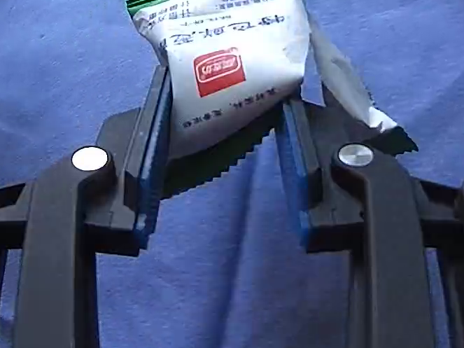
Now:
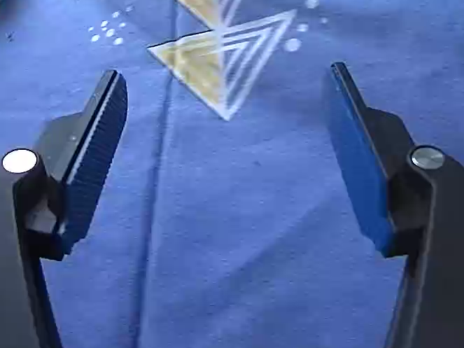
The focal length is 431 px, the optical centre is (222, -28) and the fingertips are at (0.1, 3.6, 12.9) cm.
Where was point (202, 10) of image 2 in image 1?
out of view
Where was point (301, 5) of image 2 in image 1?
out of view
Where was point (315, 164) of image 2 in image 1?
[458, 29]
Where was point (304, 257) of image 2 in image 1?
[456, 128]
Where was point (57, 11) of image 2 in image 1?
out of view
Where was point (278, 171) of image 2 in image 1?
[417, 36]
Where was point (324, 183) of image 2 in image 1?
out of view
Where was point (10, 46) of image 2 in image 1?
out of view
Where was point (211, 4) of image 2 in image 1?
out of view
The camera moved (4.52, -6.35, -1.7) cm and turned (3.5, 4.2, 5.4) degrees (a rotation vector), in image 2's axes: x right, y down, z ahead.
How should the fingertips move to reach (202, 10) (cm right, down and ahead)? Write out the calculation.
Same point in image 1: out of view, so can't triangulate
Depth by eye ≈ 26.8 cm
Right of the camera = (x - centre x) * depth / focal length = (202 - 222) * 26.8 / 431 = -1.2 cm
Down from the camera = (y - centre y) * depth / focal length = (10 - (-28)) * 26.8 / 431 = 2.4 cm
Offset = (right, down, depth) - fingertips = (-1.2, 2.4, 26.8) - (0.1, 3.6, 12.9) = (-1.3, -1.2, 13.9) cm
Between the fingers? no
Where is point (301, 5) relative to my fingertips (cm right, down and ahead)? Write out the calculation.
Same point in image 1: out of view, so can't triangulate
Depth by eye ≈ 23.9 cm
Right of the camera = (x - centre x) * depth / focal length = (301 - 222) * 23.9 / 431 = 4.4 cm
Down from the camera = (y - centre y) * depth / focal length = (5 - (-28)) * 23.9 / 431 = 1.8 cm
Offset = (right, down, depth) - fingertips = (4.4, 1.8, 23.9) - (0.1, 3.6, 12.9) = (4.3, -1.8, 11.0) cm
Between the fingers? no
